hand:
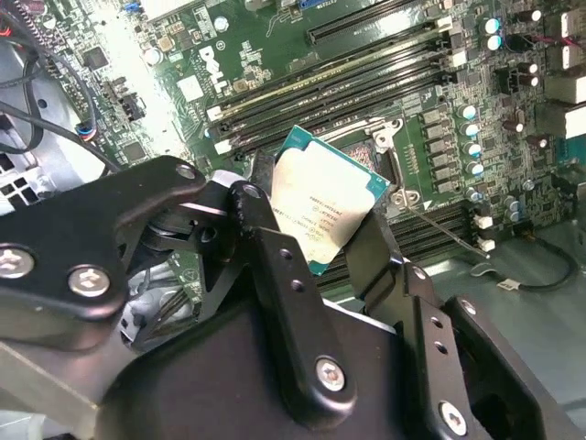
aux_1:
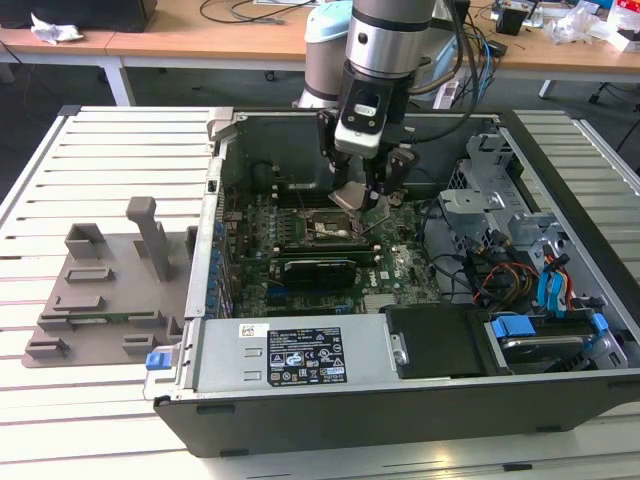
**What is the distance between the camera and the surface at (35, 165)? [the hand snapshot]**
0.259 meters.

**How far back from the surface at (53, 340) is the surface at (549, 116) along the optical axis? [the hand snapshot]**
0.173 meters.

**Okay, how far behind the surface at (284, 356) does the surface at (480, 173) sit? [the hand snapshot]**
0.189 meters.

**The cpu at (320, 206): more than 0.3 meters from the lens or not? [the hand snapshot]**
No.

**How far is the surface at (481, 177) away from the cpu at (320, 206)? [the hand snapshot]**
0.172 meters.

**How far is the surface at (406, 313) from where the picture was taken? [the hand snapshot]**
0.098 meters.

